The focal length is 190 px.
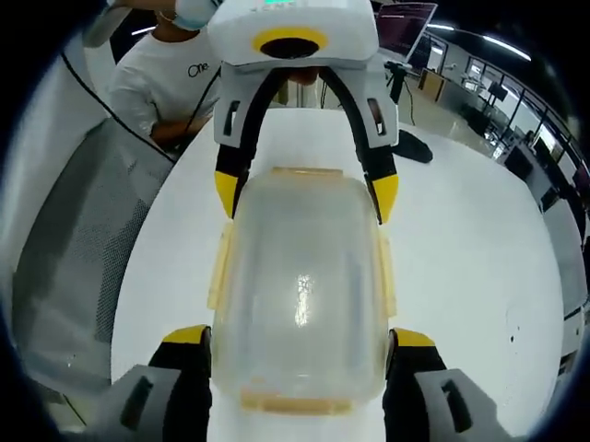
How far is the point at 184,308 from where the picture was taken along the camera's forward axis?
17.3 cm

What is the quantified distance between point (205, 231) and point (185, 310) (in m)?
0.098

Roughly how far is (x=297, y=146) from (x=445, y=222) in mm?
265

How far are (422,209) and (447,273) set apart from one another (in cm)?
9.8

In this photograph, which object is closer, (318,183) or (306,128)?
(318,183)

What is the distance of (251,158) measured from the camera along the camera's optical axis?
14.1cm

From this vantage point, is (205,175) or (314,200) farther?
(205,175)

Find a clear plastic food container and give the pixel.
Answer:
(300, 276)

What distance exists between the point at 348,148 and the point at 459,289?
0.277 m

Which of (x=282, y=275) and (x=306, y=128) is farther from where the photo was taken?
(x=306, y=128)

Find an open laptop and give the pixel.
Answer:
[406,23]

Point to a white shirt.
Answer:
[171,78]

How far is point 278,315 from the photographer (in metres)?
0.134

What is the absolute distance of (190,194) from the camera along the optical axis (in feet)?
0.825

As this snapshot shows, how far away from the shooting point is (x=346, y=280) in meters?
0.147

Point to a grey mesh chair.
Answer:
(83, 239)

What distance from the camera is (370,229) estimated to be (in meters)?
0.160

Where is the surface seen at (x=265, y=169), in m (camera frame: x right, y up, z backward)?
(-0.046, 0.096, -0.271)

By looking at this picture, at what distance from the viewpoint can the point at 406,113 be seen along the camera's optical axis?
6.845ft

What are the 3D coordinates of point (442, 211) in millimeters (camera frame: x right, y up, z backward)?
(226, 37, -235)

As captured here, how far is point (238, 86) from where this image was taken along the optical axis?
3.93 inches
